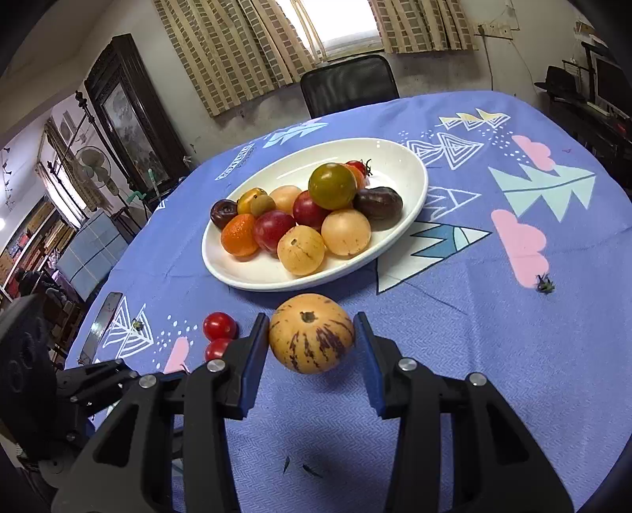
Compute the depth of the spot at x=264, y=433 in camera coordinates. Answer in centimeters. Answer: The depth is 12.9 centimeters.
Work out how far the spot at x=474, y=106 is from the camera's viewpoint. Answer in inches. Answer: Its depth is about 12.4 inches.
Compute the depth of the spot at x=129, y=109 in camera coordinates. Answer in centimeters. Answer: About 105.3 centimeters.
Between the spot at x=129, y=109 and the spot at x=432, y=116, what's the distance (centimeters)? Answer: Just about 179.1 centimeters.
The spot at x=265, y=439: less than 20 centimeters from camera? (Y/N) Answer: Y
